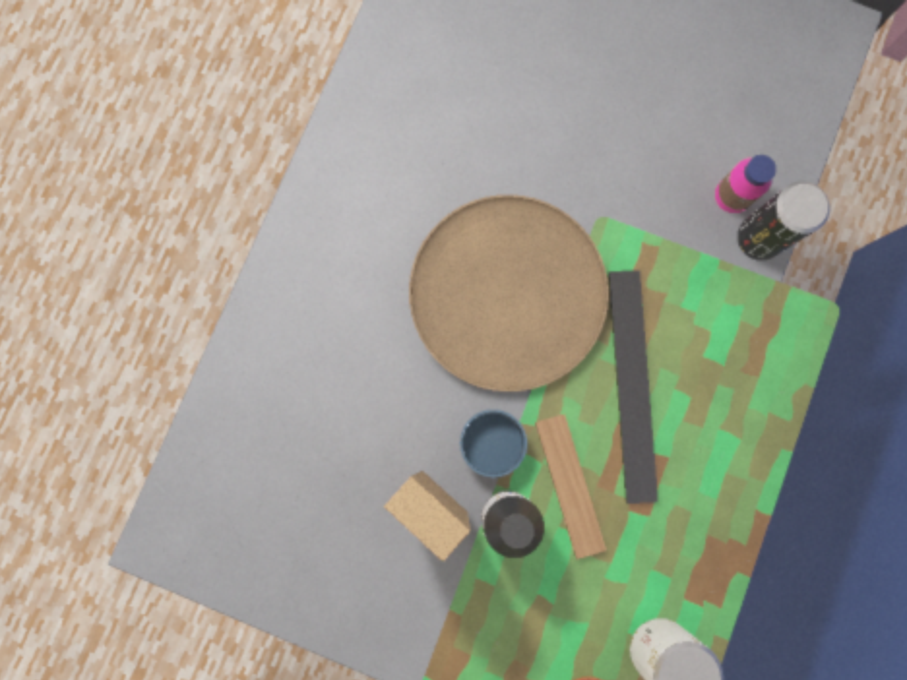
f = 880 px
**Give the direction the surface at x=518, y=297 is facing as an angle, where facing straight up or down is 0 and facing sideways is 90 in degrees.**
About 0°.

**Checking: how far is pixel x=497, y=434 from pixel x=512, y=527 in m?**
About 0.18m.

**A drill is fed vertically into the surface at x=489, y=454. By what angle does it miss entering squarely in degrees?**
About 0°.

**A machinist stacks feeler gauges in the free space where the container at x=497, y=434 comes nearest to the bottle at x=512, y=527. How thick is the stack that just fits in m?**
About 0.02m.

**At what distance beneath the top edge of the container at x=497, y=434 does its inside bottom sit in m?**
About 0.04m.

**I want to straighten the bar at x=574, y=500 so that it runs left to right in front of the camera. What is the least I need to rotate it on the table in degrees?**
About 74°.

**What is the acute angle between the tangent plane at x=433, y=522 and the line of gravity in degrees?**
About 90°.

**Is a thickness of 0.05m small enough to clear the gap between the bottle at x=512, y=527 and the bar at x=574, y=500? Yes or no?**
No.

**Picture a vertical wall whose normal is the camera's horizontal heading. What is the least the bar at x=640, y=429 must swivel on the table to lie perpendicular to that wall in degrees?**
About 0°.

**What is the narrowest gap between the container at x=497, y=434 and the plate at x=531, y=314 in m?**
About 0.02m.

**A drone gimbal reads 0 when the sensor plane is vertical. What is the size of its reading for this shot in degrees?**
About 83°.

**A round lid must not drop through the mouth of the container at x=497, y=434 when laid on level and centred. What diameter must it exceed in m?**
About 0.07m.

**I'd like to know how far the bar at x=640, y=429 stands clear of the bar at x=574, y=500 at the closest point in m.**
About 0.04m.

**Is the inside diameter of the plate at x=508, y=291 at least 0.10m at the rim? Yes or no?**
Yes.

